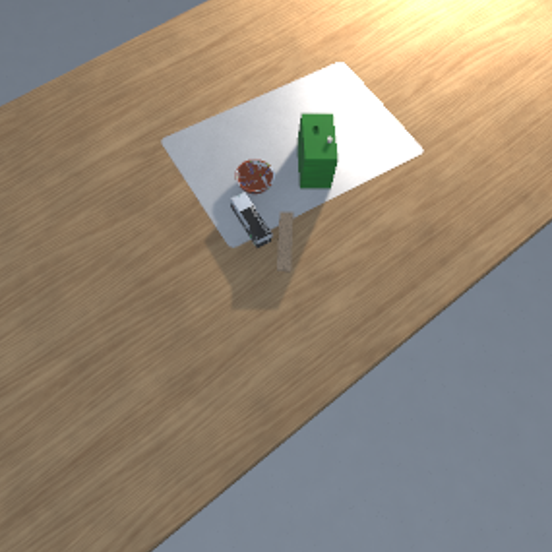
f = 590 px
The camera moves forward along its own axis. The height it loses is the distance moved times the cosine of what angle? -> 27 degrees
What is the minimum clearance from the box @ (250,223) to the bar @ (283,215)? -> 1.1 cm
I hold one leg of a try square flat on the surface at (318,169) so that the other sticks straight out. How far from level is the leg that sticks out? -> 1 degree
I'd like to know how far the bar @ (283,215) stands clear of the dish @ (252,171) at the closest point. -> 4.0 cm
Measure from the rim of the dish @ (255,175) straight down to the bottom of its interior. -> 2.0 cm
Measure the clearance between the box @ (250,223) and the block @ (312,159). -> 9.1 cm
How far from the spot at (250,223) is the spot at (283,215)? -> 6.4 cm
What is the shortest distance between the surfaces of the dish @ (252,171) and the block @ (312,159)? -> 4.2 cm
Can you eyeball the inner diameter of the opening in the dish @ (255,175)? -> 5.8 cm
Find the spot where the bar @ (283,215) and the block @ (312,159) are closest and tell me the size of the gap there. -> 4.9 cm
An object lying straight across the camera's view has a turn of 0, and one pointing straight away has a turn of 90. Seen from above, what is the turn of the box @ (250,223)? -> 60 degrees
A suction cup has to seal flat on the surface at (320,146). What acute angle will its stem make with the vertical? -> 2 degrees
